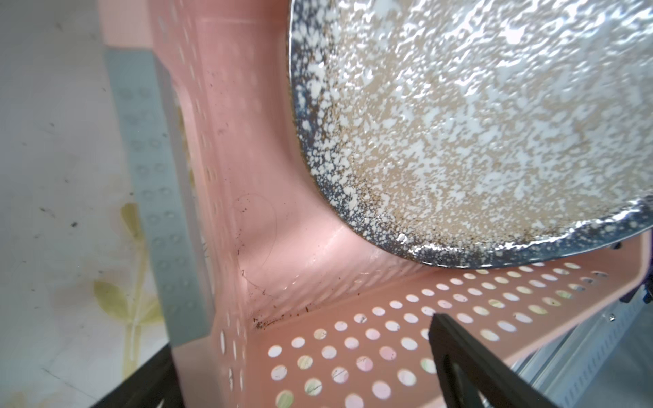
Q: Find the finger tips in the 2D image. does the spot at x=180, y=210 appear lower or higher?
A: higher
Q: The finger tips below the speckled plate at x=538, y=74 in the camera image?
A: yes
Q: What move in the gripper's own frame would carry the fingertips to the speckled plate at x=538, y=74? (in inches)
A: right 4.9, then up 3.5, then forward 3.3
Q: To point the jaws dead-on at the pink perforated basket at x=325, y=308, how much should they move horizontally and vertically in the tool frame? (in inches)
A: right 0.1, then down 2.2
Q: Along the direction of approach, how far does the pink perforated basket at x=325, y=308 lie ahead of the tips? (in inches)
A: 2.1
